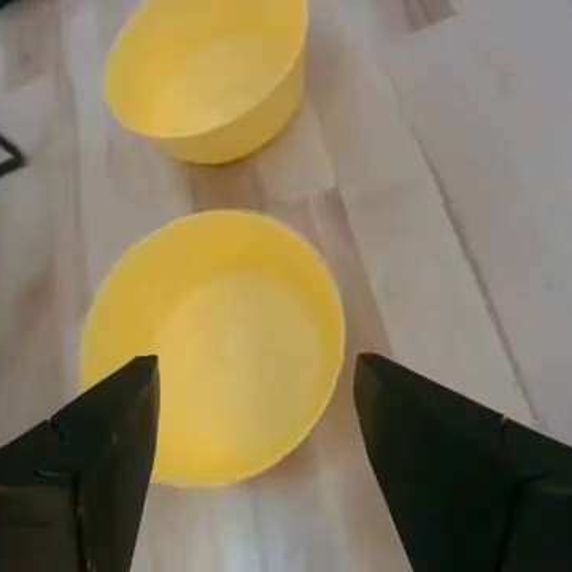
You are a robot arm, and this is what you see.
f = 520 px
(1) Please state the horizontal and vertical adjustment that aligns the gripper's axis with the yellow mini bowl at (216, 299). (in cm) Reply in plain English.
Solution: It's 1.0 centimetres left and 4.0 centimetres down.
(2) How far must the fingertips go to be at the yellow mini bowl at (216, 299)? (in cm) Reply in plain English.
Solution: It measures 16.0 centimetres.
